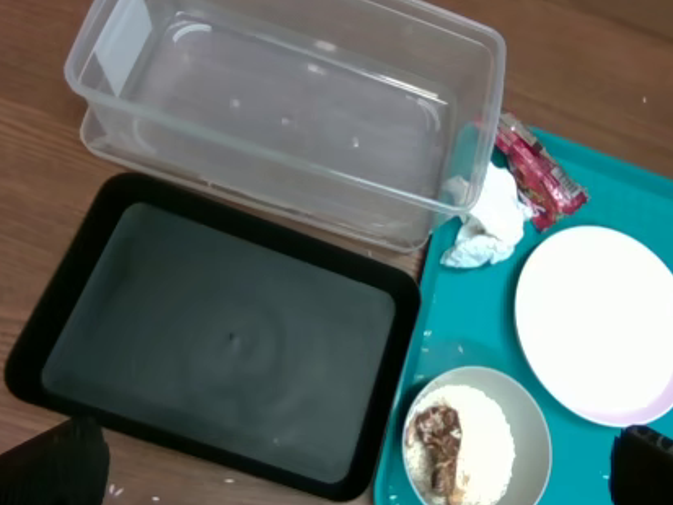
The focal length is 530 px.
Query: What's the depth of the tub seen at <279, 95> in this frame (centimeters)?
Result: 51.0 centimeters
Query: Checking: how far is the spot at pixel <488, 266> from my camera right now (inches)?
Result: 19.4 inches
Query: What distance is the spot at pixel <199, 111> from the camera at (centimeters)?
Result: 49.1 centimeters
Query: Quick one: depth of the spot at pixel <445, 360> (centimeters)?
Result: 45.7 centimeters
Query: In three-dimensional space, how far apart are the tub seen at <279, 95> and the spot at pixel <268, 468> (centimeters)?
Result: 33.2 centimeters
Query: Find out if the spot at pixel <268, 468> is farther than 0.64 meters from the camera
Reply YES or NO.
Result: NO
